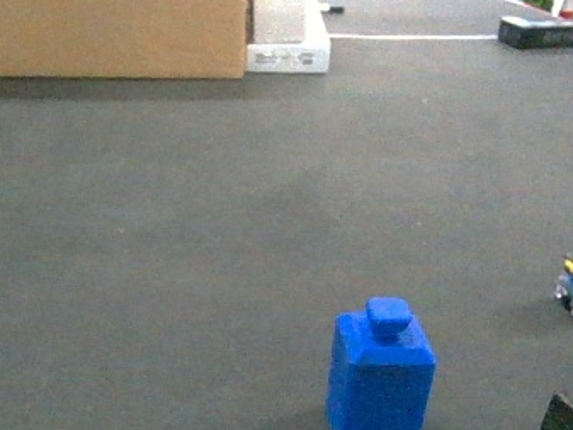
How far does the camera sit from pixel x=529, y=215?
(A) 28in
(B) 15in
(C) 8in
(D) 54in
A

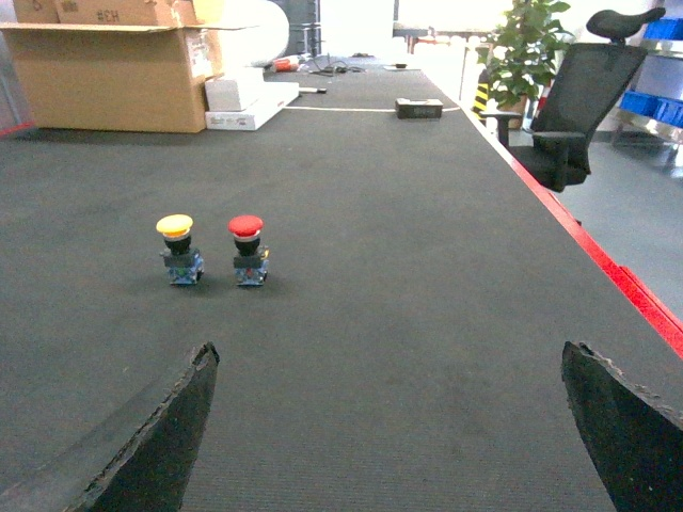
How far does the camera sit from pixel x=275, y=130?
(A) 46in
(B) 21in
A

